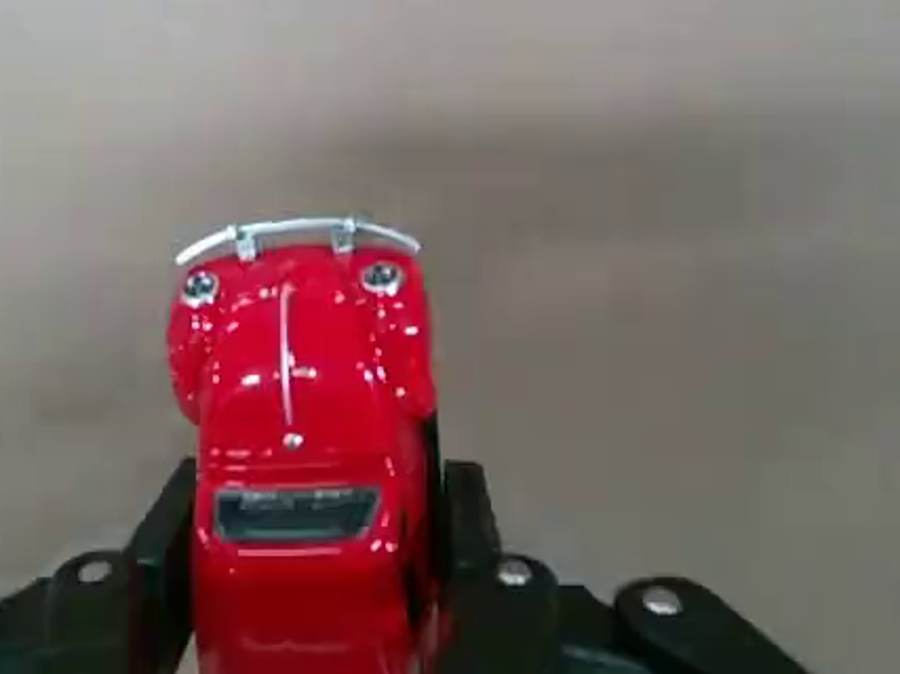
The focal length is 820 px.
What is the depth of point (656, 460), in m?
0.243
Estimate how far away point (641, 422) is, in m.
0.240
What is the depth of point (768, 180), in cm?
22.3
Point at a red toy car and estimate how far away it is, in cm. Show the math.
Location: (300, 333)
Opposite edges: (199, 483), (439, 465)
Size in the image = √((439 − 199)² + (483 − 465)²) = 241 px
Actual size ≈ 3.9 cm
Depth = focal length × actual size ÷ size in the image = 820 × 3.9 ÷ 241 = 13.3 cm
